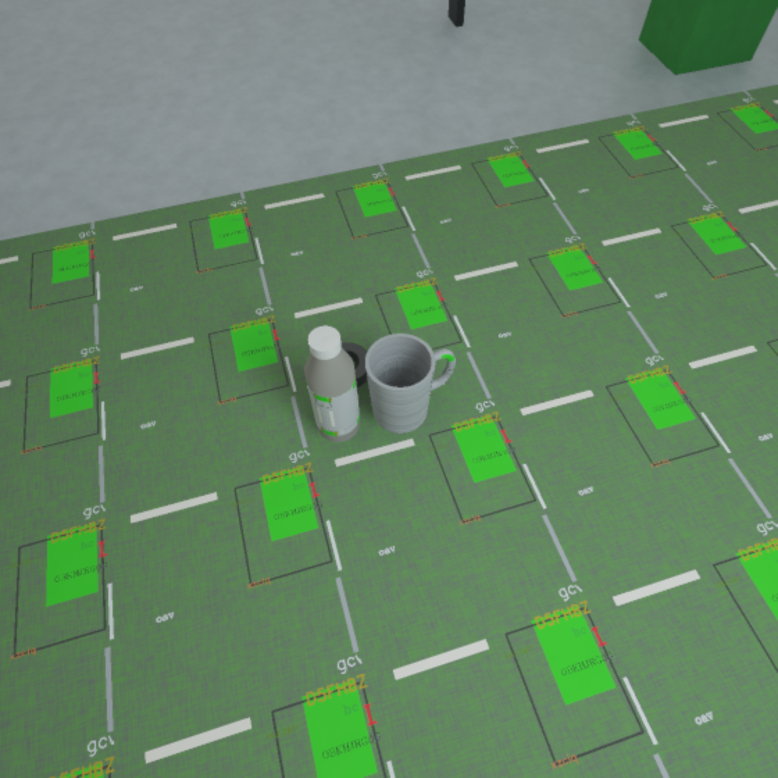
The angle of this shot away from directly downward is 33°.
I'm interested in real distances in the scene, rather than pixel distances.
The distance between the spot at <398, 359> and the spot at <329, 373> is 12cm.
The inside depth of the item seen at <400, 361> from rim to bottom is 9cm.
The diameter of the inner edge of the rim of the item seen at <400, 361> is 6cm.
